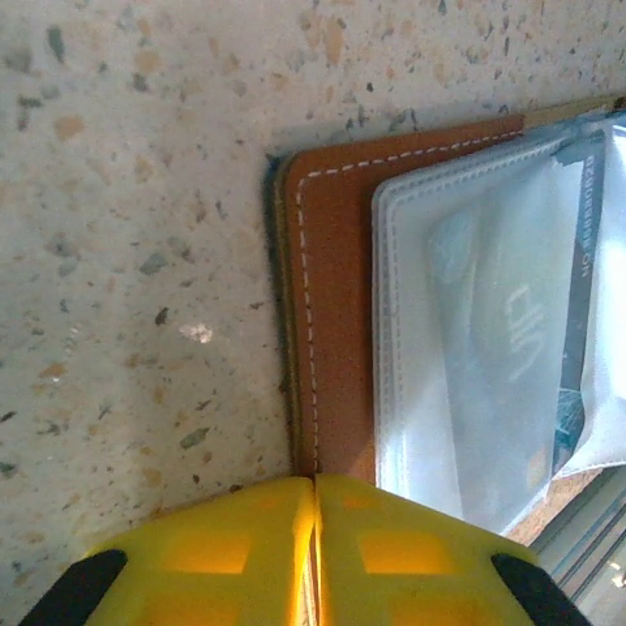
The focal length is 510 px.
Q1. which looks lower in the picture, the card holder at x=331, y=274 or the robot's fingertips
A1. the robot's fingertips

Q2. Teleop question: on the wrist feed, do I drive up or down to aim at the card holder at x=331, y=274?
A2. up

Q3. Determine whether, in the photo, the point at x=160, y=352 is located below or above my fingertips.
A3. above

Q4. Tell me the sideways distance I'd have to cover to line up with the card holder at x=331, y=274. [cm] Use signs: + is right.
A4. +0.4

